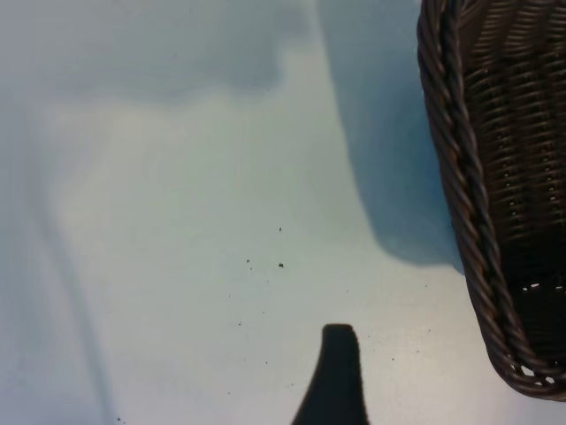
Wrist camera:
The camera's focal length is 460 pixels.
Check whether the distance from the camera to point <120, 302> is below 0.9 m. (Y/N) Y
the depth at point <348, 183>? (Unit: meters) 0.374 m
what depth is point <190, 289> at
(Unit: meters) 0.365 m
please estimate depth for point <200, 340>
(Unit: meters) 0.367 m
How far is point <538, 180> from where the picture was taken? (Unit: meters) 0.368 m
